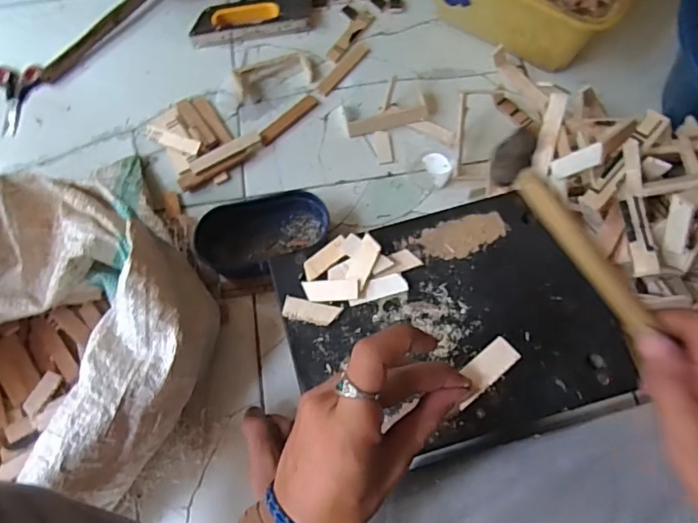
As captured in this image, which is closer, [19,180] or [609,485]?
[609,485]

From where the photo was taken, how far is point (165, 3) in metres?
0.746

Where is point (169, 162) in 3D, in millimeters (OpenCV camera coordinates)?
(-240, -131, 665)

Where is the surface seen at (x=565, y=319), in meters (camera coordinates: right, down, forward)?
(0.189, 0.051, 0.446)

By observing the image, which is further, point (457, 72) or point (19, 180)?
point (457, 72)

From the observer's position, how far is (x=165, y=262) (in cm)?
48.9

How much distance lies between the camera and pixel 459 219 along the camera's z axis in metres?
0.479

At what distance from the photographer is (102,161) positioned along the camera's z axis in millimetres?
672

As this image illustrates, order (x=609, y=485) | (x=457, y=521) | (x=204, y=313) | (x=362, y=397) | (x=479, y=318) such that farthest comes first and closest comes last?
(x=204, y=313) > (x=479, y=318) > (x=457, y=521) > (x=609, y=485) > (x=362, y=397)

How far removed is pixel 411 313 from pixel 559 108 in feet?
1.043

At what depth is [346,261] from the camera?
460 mm

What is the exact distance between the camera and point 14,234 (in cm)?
48.5

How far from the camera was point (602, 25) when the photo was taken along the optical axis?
56.6 centimetres

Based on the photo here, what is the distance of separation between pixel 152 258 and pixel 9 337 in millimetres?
244

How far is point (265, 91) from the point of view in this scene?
0.700 metres

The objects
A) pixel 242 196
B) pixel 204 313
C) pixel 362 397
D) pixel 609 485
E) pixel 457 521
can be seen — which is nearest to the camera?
pixel 362 397

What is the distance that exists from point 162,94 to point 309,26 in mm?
230

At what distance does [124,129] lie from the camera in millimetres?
684

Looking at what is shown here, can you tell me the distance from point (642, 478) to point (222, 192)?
1.738ft

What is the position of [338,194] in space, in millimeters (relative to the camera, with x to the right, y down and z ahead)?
(-15, -84, 639)

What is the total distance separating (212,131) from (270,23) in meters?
0.189

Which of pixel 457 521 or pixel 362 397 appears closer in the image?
pixel 362 397

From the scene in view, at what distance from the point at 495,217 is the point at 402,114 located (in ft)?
0.808
